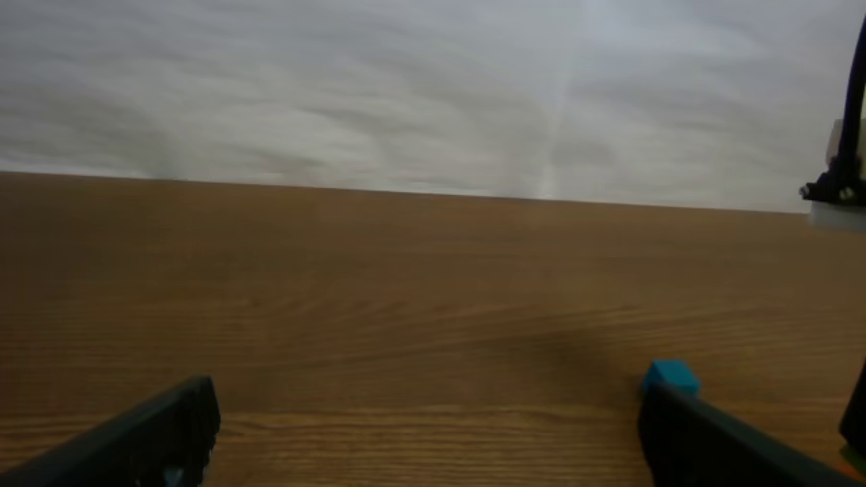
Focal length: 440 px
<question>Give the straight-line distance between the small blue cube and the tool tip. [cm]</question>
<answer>30.8</answer>
